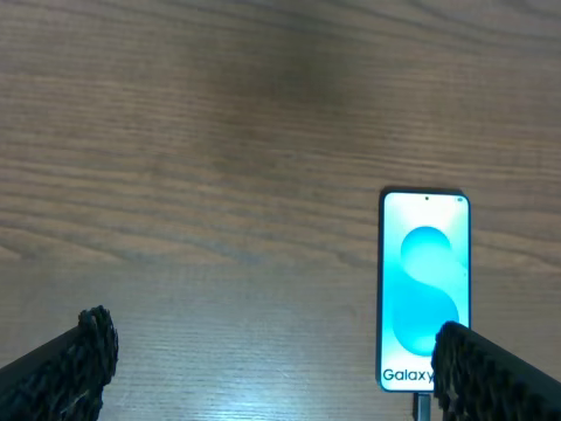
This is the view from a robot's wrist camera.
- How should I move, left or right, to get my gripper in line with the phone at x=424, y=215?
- I'm going with right.
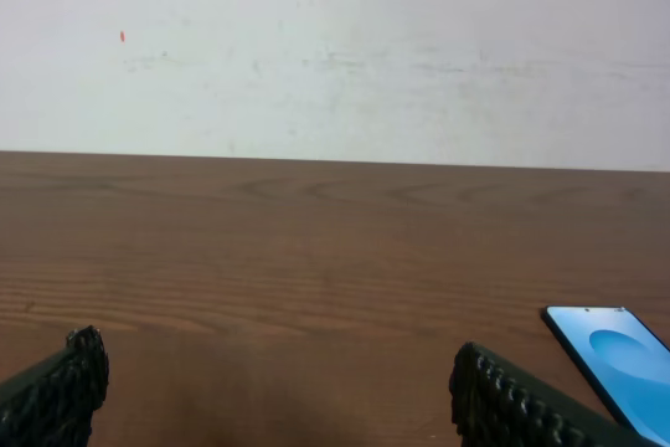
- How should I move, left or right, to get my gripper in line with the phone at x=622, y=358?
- I'm going with right.
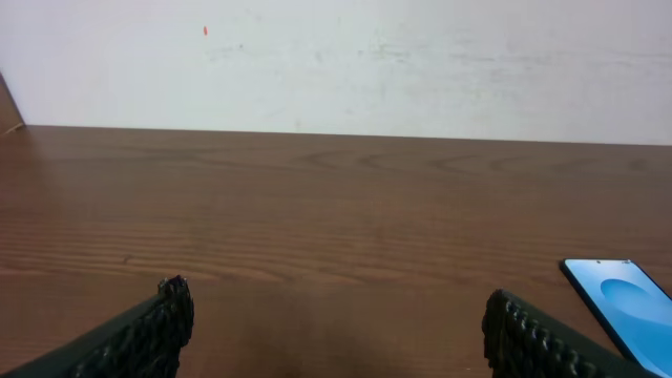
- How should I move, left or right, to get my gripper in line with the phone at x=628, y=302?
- I'm going with right.
